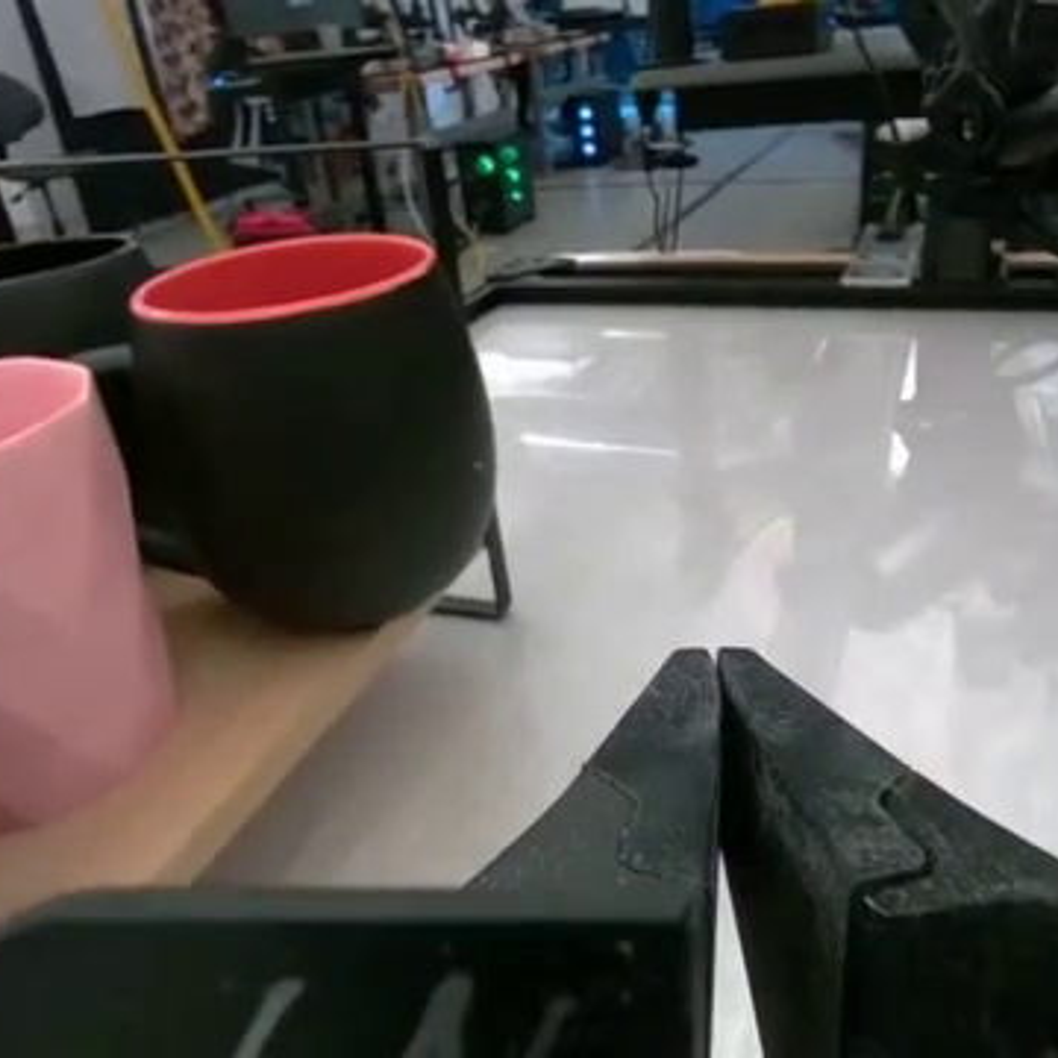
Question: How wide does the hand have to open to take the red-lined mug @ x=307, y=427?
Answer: about 3.8 in

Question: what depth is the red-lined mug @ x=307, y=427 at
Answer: about 9.9 in

